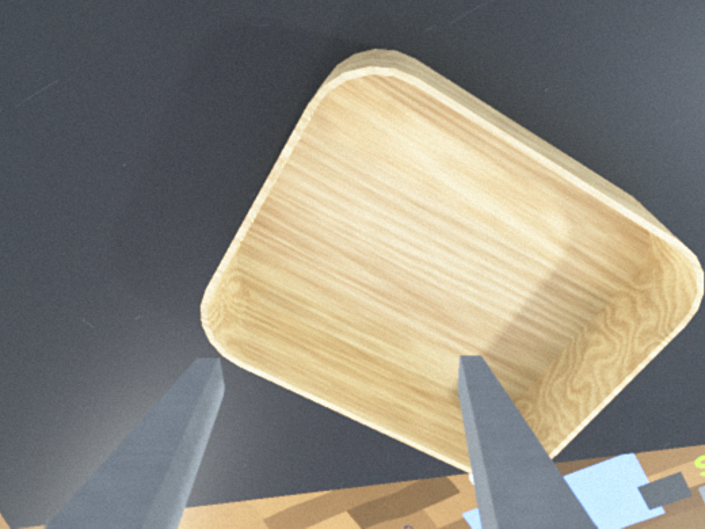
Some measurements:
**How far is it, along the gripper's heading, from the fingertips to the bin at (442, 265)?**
149 millimetres

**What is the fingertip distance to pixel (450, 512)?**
301 millimetres

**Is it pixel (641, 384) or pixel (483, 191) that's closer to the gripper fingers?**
Pixel (483, 191)

